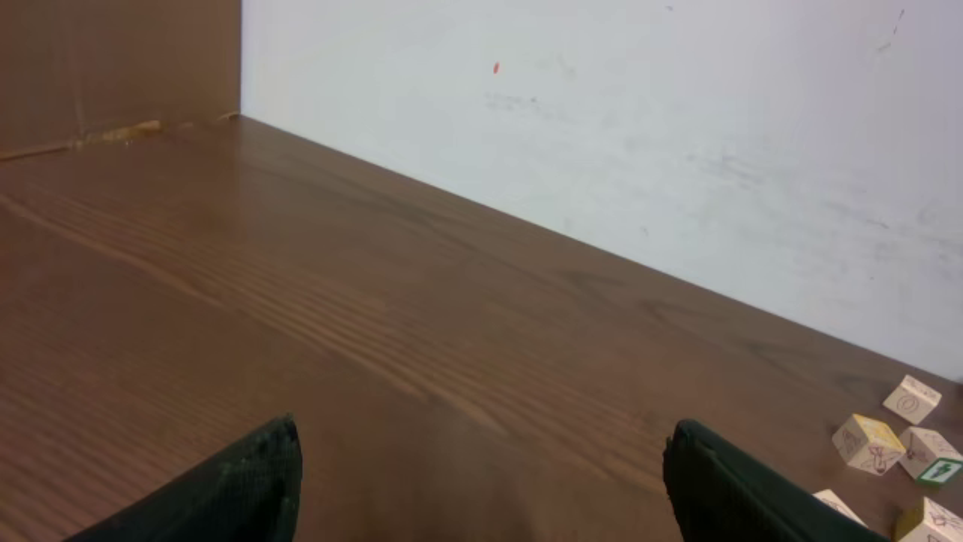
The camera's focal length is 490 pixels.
Looking at the image, how far left or right of the fingertips is the bird block located at (x=870, y=449)?
A: right by 30.0 centimeters B: left by 30.0 centimeters
Answer: A
How far should I advance the hand so its fingertips are level with the bird block located at (x=870, y=449)?
A: 75.1 centimeters B: 31.8 centimeters C: 20.7 centimeters D: 48.9 centimeters
Answer: C
Need the vertical delta between the gripper's pointing axis and the bird block located at (x=870, y=449) in end-effector coordinates.
A: up by 21.7 centimeters B: down by 21.7 centimeters
Answer: B
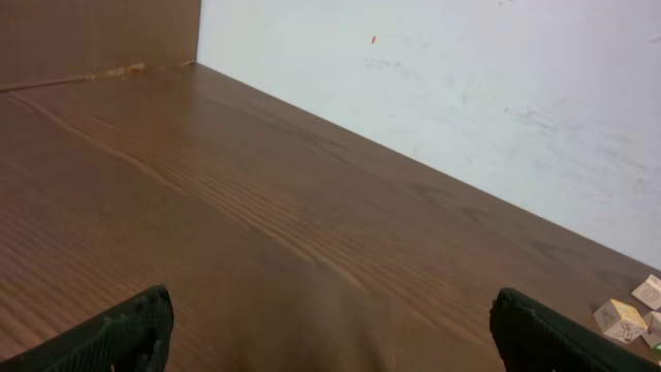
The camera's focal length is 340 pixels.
Looking at the image, how far left or right of the fingertips is the bird block located at (x=621, y=321)?
A: left by 31.9 centimeters B: right by 31.9 centimeters
Answer: B
How far should I advance the hand so its fingertips are level with the bird block located at (x=621, y=321)?
A: 30.0 centimeters B: 19.4 centimeters C: 46.4 centimeters
Answer: B
Need the vertical delta between the gripper's pointing axis and the bird block located at (x=621, y=321) in end-effector coordinates.
A: up by 22.3 centimeters B: down by 22.3 centimeters
Answer: B
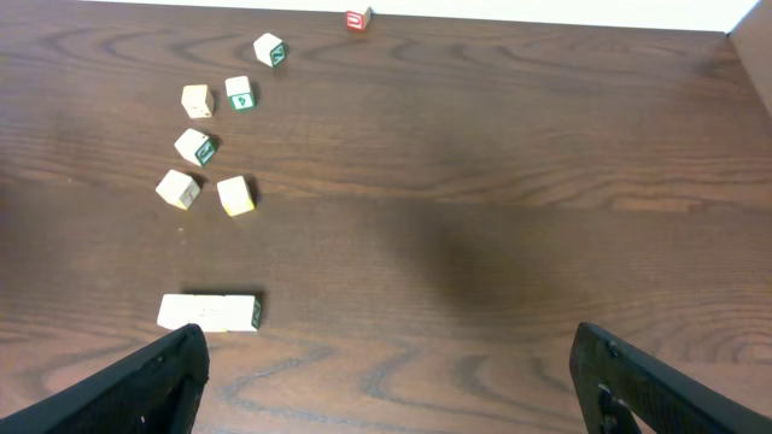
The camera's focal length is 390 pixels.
Looking at the image, how far left or right of the fingertips is the bird block located at (x=177, y=188)?
A: left by 23.7 centimeters B: right by 23.7 centimeters
Answer: A
How far should I advance the hand so its fingertips are level with the bird block located at (x=177, y=188)?
A: 34.6 centimeters B: 13.6 centimeters C: 8.6 centimeters D: 21.7 centimeters
Answer: A
